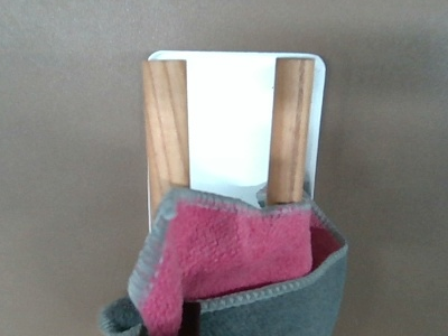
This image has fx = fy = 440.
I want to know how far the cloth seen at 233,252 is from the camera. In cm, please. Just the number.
15.8
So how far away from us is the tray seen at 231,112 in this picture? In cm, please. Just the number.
26.4
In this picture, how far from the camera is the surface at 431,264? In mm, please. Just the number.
294
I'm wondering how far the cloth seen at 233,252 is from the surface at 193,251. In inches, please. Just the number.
0.7
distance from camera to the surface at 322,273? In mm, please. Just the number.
184
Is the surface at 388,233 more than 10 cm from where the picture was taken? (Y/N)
Y
